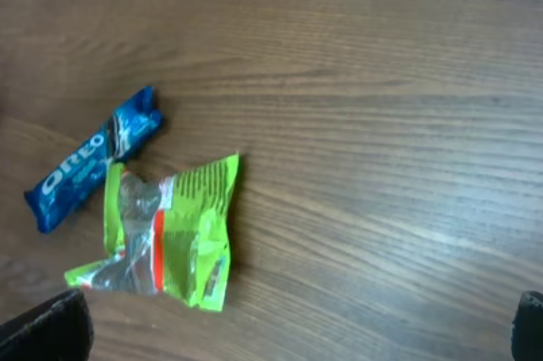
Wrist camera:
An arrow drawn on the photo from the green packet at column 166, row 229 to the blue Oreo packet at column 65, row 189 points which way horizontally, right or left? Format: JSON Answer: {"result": "left"}
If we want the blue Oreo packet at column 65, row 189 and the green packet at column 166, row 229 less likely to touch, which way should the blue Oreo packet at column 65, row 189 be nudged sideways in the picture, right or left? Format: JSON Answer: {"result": "left"}
